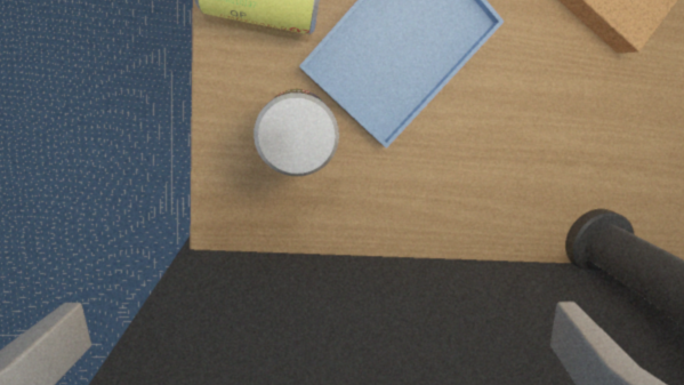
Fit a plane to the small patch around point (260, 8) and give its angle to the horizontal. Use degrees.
45°
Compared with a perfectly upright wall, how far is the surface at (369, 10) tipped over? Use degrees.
90°
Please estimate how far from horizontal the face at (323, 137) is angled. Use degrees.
0°
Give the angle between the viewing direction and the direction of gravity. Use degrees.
17°
